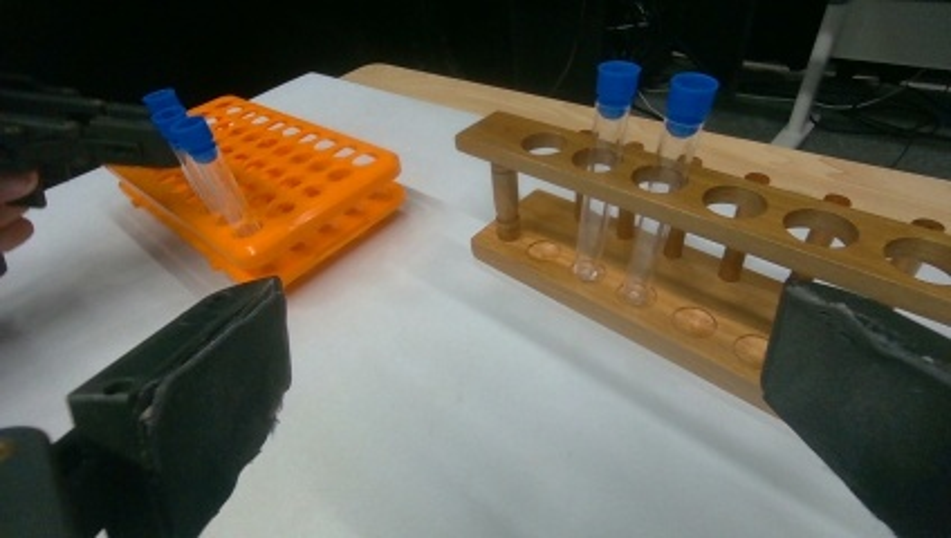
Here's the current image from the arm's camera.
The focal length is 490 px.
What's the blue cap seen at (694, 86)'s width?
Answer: 1.5 centimetres.
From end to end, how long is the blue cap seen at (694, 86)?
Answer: 2.4 centimetres.
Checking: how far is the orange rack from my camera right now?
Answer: 30.8 centimetres.
